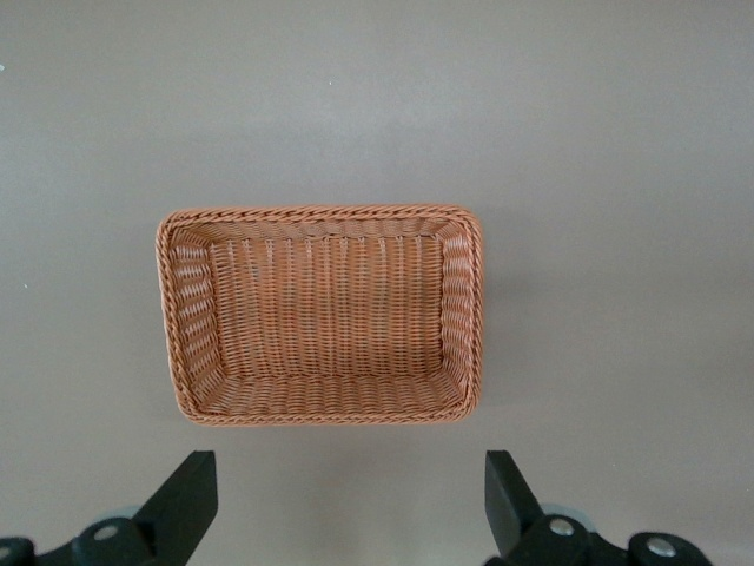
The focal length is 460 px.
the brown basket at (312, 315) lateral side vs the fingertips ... left
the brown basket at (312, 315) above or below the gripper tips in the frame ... above
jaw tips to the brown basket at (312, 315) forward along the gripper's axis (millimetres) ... 388
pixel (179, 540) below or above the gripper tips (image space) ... below
